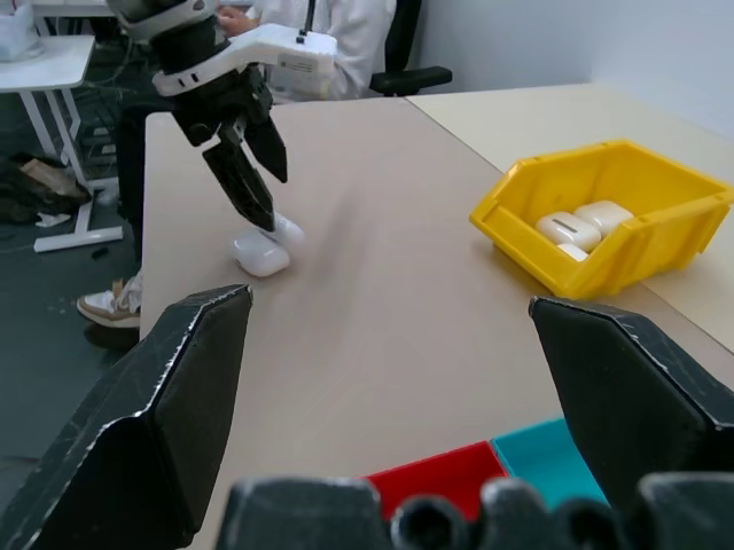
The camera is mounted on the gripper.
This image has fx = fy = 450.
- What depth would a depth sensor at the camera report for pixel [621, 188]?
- About 17.5in.
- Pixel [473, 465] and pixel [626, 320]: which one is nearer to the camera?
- Pixel [626, 320].
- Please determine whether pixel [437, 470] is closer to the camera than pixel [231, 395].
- No.
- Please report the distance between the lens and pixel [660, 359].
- About 2.6in.
